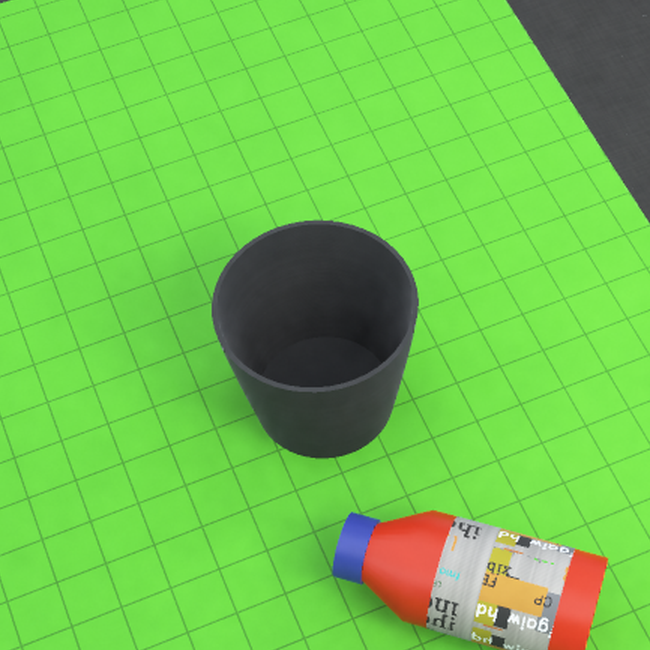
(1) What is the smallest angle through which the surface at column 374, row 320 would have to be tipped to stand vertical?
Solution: Roughly 9°
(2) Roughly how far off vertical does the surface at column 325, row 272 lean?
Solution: Roughly 8°
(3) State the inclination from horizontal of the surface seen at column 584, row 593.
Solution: Roughly 6°
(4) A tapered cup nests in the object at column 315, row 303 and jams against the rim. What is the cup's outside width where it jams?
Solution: Roughly 8.8 cm
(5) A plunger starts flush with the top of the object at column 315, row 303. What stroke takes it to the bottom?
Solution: Roughly 7.9 cm
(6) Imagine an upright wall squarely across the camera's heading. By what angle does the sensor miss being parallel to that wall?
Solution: Roughly 57°
